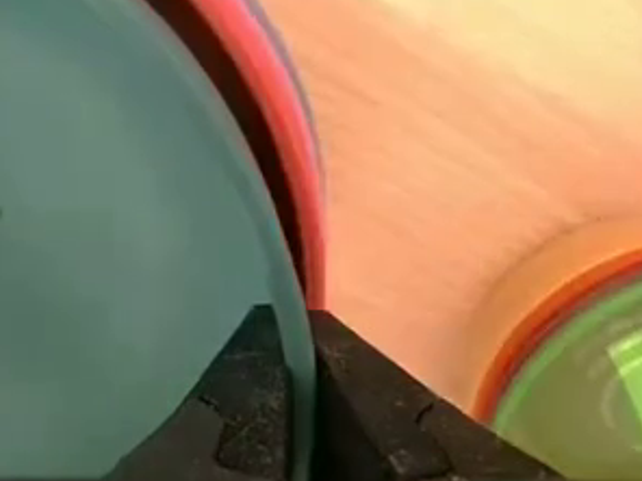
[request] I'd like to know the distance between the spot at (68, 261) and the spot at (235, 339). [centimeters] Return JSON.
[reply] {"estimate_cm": 4.9}
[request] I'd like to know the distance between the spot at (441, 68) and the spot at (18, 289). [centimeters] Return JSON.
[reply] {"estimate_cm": 13.8}
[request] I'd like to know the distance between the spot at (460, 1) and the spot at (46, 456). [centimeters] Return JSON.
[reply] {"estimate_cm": 16.2}
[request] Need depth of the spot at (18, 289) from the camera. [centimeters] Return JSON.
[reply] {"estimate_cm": 12.8}
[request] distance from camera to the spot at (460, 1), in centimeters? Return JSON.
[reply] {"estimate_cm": 20.5}
